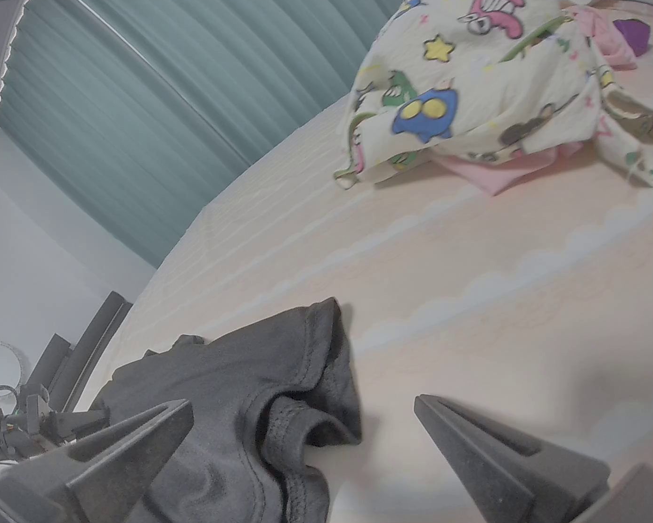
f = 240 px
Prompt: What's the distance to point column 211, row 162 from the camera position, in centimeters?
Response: It's roughly 153.6 centimeters from the lens.

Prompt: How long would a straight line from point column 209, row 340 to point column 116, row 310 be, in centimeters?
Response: It's about 237.1 centimeters.

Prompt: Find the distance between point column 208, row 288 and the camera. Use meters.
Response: About 0.346 meters from the camera.

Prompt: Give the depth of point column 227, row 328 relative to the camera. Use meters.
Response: Somewhere near 0.229 meters.

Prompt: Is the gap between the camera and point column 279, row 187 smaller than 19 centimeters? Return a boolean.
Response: false

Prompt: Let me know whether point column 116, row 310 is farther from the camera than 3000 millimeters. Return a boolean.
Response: false

